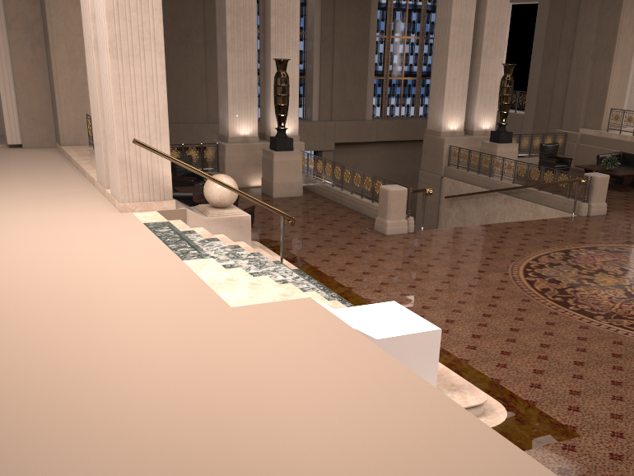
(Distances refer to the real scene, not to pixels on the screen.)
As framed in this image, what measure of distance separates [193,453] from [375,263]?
7532 mm

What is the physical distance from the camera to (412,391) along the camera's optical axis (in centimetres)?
482

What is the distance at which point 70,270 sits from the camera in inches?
288

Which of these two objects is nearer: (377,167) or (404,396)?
(404,396)

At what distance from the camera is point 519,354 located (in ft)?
26.1

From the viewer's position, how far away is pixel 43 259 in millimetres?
7672

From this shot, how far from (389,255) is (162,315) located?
618 centimetres

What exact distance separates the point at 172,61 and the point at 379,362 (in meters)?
19.1

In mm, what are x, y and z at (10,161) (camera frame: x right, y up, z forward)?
(-5584, 1365, 13711)

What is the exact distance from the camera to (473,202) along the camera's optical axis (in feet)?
60.0

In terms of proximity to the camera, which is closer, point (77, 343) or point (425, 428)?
point (425, 428)

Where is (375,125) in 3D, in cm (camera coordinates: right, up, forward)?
(200, 380, 2583)

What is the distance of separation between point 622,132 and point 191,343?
18216mm

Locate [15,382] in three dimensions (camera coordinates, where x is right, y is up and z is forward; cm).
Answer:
(-203, -97, 482)

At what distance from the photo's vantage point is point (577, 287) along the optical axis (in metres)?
10.4

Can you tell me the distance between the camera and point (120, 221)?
9401mm

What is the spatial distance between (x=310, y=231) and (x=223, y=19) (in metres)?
5.92

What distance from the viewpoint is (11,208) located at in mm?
9914

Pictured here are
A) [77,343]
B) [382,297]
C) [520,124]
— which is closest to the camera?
[77,343]

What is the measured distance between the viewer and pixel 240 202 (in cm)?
1553

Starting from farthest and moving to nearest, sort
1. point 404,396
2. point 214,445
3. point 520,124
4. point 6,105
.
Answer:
point 520,124 > point 6,105 > point 404,396 > point 214,445

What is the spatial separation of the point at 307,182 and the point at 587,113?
927 cm

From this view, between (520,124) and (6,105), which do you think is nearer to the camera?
(6,105)
